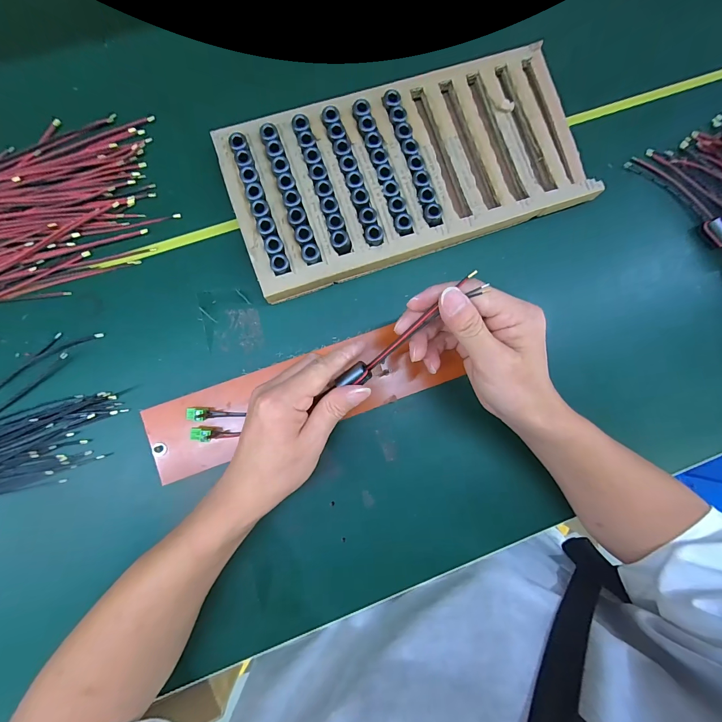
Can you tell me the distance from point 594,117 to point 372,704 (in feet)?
1.89

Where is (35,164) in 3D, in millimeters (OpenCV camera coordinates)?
(-319, -193, 334)

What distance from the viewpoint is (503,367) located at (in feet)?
0.78

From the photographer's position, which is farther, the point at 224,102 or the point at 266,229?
the point at 224,102

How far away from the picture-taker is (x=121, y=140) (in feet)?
1.13

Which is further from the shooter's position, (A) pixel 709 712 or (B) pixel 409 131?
(B) pixel 409 131

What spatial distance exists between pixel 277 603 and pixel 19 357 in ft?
1.09

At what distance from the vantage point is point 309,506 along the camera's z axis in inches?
12.85

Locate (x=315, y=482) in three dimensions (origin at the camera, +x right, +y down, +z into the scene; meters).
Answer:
(-0.044, 0.117, 0.327)

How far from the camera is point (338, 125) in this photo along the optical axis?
0.33 metres

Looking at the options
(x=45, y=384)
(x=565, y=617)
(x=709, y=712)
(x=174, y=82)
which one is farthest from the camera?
(x=174, y=82)

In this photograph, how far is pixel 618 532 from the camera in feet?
0.97

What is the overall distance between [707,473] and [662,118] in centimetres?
86.2

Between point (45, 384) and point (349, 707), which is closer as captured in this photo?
point (349, 707)

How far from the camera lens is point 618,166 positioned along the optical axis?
38.2 centimetres

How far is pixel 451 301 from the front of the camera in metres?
0.24

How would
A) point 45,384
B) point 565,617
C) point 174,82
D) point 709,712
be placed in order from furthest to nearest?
1. point 174,82
2. point 45,384
3. point 565,617
4. point 709,712

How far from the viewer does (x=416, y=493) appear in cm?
33.2

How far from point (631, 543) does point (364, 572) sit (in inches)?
9.31

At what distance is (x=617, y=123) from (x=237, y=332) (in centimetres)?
48.0

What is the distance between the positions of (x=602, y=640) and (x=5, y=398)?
0.53 meters

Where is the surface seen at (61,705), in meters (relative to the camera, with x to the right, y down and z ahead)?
(-0.204, 0.235, 0.232)

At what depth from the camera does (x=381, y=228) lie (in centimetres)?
32.5
